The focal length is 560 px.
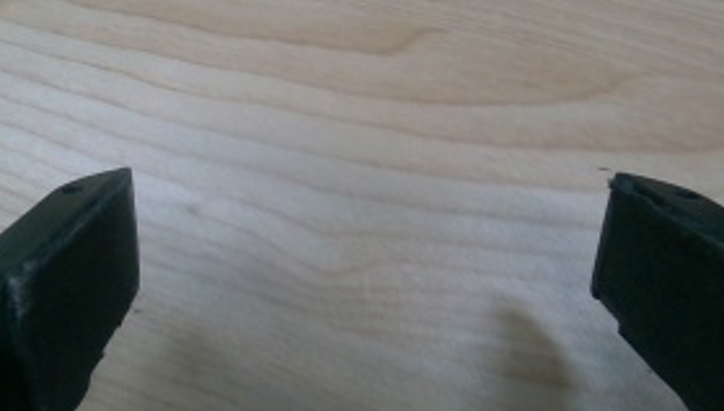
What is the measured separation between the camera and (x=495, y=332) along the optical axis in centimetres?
11.6

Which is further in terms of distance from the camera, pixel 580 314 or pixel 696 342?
pixel 580 314

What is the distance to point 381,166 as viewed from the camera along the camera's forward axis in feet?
0.43

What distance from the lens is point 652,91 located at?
5.90 inches

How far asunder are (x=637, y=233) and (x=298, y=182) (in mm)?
69

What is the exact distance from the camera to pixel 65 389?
6.9 cm

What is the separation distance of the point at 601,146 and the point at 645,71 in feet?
0.10

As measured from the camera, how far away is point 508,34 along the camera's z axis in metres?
0.16

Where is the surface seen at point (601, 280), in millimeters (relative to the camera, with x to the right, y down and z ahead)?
(41, 13, 102)

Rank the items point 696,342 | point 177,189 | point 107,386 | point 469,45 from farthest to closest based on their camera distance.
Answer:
point 469,45
point 177,189
point 107,386
point 696,342

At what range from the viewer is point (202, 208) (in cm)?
12.3

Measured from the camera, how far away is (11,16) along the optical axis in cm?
14.5

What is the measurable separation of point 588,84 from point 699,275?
0.08 m

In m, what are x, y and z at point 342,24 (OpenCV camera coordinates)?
(-0.006, -0.050, 0.153)

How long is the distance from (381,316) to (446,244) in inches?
0.86

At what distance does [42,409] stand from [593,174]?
0.396ft

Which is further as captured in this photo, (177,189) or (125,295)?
(177,189)

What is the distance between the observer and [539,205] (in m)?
0.13

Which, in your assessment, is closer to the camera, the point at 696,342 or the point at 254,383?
the point at 696,342

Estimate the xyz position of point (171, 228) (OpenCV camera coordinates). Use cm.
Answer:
(-4.1, 0.5, 12.0)

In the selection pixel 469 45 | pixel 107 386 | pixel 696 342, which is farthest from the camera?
pixel 469 45

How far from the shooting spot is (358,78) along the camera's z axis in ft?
0.47

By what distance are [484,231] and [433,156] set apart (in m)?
0.02
